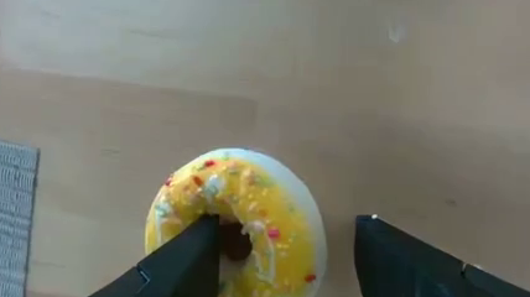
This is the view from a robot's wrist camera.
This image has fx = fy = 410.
[request] The gripper must shift which way to line up with the small yellow donut at (234,238), left or right?
[reply] My answer: left.
